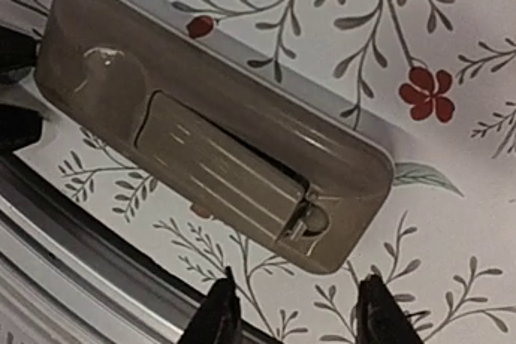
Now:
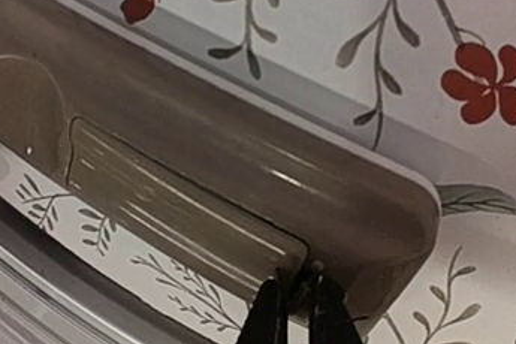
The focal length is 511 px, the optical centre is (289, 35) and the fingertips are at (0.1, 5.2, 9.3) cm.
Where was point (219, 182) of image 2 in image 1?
[253, 135]
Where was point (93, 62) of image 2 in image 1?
[174, 57]
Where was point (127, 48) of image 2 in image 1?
[198, 52]
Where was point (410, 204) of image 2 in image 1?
[376, 162]
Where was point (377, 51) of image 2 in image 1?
[360, 69]
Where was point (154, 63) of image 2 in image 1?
[216, 63]
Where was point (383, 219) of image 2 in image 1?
[357, 171]
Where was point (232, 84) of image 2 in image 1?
[266, 82]
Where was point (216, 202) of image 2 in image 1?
[249, 154]
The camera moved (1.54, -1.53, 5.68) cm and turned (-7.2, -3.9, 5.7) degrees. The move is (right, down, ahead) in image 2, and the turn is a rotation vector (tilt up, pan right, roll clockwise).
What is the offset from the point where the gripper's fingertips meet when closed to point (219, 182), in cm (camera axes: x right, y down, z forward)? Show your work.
Match in image 1: (253, 135)
Lens distortion: small
Corrected for the turn = (253, 135) rotated by (7.2, 3.9, -5.7) degrees = (295, 71)
Disparity in y = 71 − 182 = -111 px
Pixels from centre = 71 − 35 = 36 px
Depth = (focal length × move down − pixels from centre × move ahead) / disparity = (511 × (-1.53) − 36 × 5.68) / (-111) = (-781.83 − 204.48) / (-111) = -986.31 / (-111) = 8.9 cm
Right of the camera = (x − centre x) × depth / focal length = (219 − 289) × 8.9 / 511 = -1.2 cm
Down from the camera = (y − centre y) × depth / focal length = (182 − 35) × 8.9 / 511 = 2.6 cm
From the fingertips = (right, down, depth) − fingertips = (-1.2, 2.6, 8.9) − (0.1, 5.2, 9.3) = (-1.3, -2.6, -0.4) cm
Between the fingers? no
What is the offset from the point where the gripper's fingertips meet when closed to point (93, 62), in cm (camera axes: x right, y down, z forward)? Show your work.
Match in image 1: (174, 57)
Lens distortion: too large to triangulate
Depth by eye ≈ 10.1 cm
Right of the camera ≈ -4.1 cm
Down from the camera ≈ 0.6 cm
From the fingertips = (right, down, depth) − fingertips = (-4.1, 0.6, 10.1) − (0.1, 5.2, 9.3) = (-4.2, -4.6, 0.8) cm
Between the fingers? no
